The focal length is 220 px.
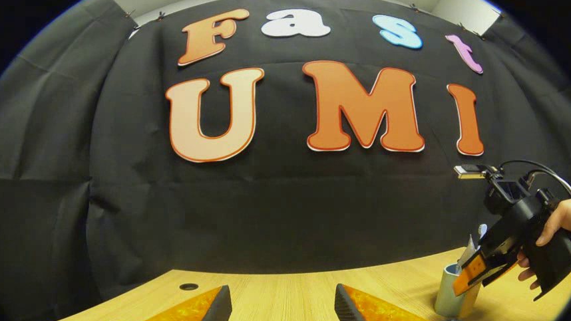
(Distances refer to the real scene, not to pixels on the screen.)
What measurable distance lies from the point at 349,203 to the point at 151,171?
60.9 centimetres

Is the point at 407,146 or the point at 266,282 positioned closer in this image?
the point at 266,282

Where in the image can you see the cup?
(450, 294)

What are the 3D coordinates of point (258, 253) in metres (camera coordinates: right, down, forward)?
(-0.076, 0.293, 0.539)

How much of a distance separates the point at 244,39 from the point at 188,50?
8.55 inches

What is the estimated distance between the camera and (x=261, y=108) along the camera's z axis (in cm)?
59.3

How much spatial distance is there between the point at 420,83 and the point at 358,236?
2.083 ft

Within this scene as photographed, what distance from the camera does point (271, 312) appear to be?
31.6cm

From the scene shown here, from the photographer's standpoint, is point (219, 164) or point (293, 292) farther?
point (219, 164)

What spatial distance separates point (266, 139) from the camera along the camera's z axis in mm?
578

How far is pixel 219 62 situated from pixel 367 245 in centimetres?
80.6

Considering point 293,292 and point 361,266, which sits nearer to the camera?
point 293,292

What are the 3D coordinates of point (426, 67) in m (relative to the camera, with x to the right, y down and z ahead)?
(0.519, -0.433, 0.603)

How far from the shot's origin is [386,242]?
544 mm

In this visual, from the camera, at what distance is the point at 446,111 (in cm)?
58.0

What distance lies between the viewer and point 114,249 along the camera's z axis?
44.2 centimetres

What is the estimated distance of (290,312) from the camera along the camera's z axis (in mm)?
310

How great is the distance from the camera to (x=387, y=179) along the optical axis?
22.14 inches
